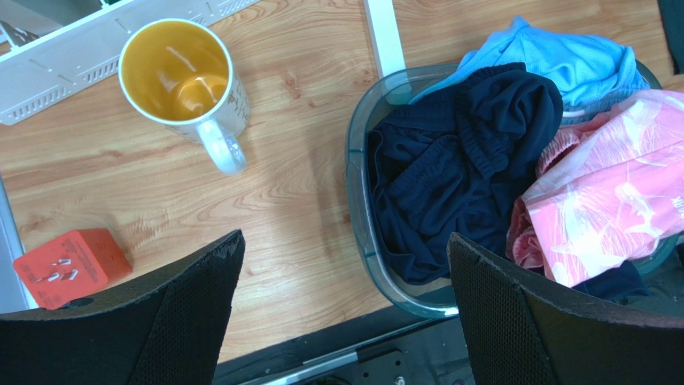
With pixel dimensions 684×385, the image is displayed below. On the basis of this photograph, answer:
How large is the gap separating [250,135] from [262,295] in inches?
7.32

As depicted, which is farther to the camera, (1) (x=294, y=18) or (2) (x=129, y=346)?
(1) (x=294, y=18)

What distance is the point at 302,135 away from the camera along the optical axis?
0.41 meters

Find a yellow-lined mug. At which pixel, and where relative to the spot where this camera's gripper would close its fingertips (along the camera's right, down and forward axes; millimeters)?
(180, 76), offset (-170, -142, 205)

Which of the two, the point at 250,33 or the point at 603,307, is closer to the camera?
the point at 603,307

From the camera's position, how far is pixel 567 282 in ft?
1.04

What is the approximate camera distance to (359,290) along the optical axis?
1.362 feet

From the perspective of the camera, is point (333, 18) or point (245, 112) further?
point (333, 18)

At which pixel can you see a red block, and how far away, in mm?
(68, 264), 319 mm

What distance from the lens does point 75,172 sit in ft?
1.24

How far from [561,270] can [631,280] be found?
0.344 feet

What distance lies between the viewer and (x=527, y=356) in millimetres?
82

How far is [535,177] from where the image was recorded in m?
0.37

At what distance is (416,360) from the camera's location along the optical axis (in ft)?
1.38

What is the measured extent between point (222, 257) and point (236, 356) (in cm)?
32.9

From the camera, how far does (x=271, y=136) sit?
405 mm

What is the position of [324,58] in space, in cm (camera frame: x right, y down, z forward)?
(-2.7, -16.5, 41.6)

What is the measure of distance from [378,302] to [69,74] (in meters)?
0.41

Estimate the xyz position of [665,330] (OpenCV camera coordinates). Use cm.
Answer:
(4.3, 1.8, 4.7)
